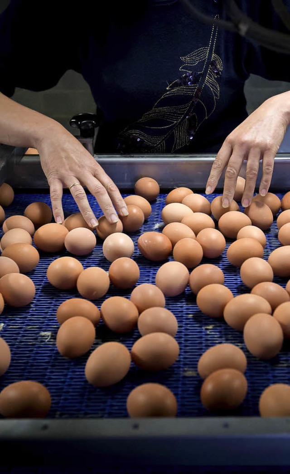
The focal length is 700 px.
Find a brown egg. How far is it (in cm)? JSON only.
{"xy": [151, 401], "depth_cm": 76.2}
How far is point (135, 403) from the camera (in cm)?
76.7
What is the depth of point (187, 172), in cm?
113.0
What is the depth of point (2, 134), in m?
1.06
